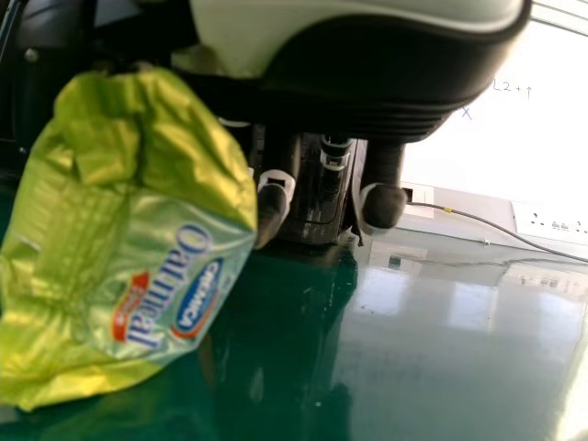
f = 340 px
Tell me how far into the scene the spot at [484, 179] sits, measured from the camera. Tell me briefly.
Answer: The camera is separated from the spot at [484, 179] by 75 centimetres.
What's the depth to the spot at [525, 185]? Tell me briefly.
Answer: The estimated depth of the spot at [525, 185] from the camera is 73 centimetres.
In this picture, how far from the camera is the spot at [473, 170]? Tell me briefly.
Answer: Along the camera's viewing axis, the spot at [473, 170] is 76 centimetres out.
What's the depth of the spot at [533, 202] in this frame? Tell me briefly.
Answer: In camera coordinates, the spot at [533, 202] has a depth of 73 centimetres.
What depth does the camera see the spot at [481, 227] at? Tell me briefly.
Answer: From the viewpoint of this photo, the spot at [481, 227] is 71 centimetres away.
